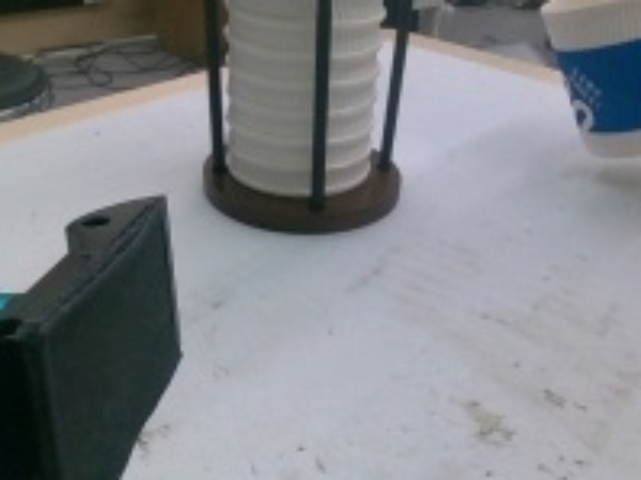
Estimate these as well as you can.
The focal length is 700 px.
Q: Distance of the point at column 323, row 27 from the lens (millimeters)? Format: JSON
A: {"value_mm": 301}
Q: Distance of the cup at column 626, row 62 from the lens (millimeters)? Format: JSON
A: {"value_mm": 374}
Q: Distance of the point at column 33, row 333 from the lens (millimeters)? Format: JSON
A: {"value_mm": 71}
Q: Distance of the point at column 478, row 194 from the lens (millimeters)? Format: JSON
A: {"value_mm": 395}
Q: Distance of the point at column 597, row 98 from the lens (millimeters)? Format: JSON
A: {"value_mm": 391}
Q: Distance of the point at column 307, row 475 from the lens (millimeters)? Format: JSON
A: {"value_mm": 219}
